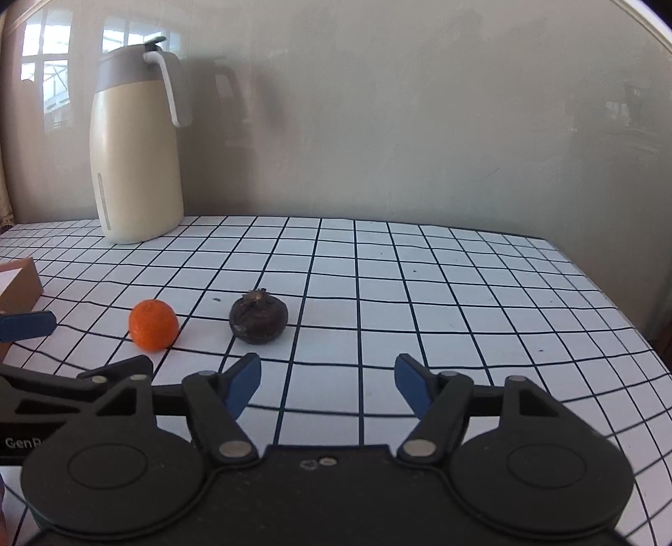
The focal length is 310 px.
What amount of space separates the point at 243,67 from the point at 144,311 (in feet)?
1.263

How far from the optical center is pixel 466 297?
0.956 ft

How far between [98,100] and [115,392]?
0.422 metres

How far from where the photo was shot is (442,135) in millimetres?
412

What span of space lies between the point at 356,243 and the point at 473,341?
0.654ft

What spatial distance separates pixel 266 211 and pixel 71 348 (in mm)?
360

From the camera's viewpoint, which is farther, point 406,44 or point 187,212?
point 187,212

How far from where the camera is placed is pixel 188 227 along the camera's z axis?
42.0cm

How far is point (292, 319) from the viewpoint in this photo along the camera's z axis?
0.257 m

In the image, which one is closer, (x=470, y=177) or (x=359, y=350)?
(x=359, y=350)

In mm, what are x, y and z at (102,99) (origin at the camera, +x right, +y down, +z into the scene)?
(-293, -242, 273)

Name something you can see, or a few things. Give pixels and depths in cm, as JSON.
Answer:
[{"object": "tangerine", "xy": [152, 324], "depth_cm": 20.0}, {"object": "mangosteen", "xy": [258, 319], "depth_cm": 22.1}]

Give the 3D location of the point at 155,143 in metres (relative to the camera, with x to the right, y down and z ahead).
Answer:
(-0.222, -0.184, 0.330)

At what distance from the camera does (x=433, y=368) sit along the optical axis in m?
0.212

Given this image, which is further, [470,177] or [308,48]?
[470,177]

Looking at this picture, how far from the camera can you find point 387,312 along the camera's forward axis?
0.269m

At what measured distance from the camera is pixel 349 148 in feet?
1.422

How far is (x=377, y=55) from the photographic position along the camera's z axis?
358 millimetres
